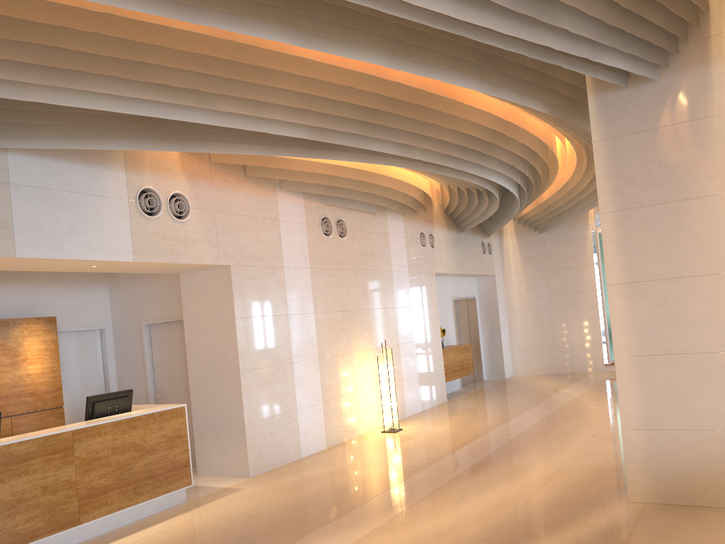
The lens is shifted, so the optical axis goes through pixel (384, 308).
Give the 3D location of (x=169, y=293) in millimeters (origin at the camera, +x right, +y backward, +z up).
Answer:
(-2908, -8506, 199)

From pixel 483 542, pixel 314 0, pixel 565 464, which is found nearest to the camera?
pixel 314 0

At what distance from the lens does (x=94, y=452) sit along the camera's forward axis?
589 centimetres

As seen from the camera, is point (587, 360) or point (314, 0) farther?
point (587, 360)

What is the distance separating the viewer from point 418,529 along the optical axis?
5221mm

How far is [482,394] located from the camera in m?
13.1

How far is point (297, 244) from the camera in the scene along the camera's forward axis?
8855mm

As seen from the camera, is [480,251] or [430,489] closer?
[430,489]

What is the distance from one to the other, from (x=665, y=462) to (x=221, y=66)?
481 cm

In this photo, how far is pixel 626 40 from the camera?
4.71 m

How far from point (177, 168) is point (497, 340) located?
10323 mm

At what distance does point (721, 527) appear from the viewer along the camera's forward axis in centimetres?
464

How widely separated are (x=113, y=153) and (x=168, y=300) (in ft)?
8.57

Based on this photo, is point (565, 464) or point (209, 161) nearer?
point (565, 464)

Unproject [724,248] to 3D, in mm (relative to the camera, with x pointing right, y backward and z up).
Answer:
(2700, -4979, 476)

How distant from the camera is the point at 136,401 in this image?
8.91 metres

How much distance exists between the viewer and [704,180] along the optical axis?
5035 millimetres

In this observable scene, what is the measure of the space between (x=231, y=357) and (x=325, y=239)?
2.59m

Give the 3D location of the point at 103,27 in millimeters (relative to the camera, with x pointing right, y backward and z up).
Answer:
(-1870, -4174, 1862)

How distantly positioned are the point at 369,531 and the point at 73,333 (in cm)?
562

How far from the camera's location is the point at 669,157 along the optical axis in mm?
5157

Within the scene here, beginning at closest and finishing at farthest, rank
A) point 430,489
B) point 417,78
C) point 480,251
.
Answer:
point 417,78, point 430,489, point 480,251

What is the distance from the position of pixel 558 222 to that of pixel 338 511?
10.2m
